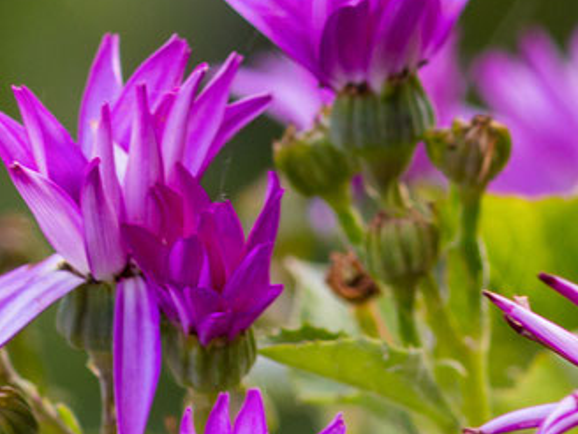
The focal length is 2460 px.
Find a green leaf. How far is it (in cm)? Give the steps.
Location: (365, 369)
Endpoints: (265, 341), (457, 422)
Apparent size = sqrt((457 - 265)**2 + (422 - 341)**2) = 208 px
True size ~ 2.3 cm
Distance = focal length * true size / apparent size = 2460 * 2.3 / 208 = 27.2 cm
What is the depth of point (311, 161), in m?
0.282
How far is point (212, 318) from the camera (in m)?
0.249
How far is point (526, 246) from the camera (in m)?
0.321
